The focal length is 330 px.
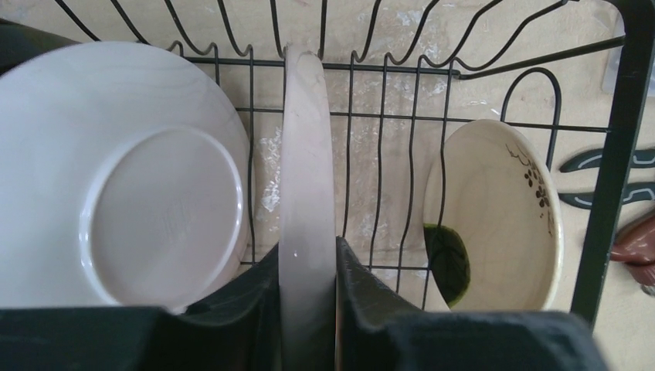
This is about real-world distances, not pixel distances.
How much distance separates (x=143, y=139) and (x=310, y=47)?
0.17m

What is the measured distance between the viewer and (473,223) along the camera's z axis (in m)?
0.26

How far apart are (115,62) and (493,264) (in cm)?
26.1

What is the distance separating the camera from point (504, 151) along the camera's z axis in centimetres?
22.0

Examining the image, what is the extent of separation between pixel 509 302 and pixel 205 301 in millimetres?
205

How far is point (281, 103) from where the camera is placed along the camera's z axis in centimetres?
28.2

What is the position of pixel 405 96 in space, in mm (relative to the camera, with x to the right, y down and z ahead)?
(64, -79, 288)

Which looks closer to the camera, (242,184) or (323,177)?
(323,177)

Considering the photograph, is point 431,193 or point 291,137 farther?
point 431,193

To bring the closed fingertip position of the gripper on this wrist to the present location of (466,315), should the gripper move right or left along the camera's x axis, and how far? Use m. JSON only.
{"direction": "right", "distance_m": 0.021}

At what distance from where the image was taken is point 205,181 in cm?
21.0

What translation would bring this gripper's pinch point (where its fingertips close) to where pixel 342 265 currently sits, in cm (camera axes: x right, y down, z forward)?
(1.1, 0.0, -4.3)

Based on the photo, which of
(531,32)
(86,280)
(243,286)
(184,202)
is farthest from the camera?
(531,32)

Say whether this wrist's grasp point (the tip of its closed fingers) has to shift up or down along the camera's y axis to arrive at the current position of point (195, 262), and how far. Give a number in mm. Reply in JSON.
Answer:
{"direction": "down", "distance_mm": 23}

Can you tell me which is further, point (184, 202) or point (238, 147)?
point (238, 147)

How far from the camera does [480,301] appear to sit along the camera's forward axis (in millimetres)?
245

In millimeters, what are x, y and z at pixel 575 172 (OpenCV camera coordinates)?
(230, -13, 312)

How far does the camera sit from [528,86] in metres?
0.29

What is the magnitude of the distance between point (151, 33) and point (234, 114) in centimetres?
10.0

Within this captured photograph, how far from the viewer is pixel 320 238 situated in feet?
0.33

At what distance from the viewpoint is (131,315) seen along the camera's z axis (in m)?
0.03

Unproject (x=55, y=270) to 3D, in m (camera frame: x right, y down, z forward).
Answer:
(-0.116, 0.035, 0.138)

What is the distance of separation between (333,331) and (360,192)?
0.21 meters

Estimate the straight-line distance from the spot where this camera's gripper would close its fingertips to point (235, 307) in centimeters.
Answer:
7.5

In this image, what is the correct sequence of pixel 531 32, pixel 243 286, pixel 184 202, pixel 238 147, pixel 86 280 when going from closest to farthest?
pixel 243 286 < pixel 86 280 < pixel 184 202 < pixel 238 147 < pixel 531 32

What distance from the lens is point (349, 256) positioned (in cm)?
11.4

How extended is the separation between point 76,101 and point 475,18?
0.946 feet
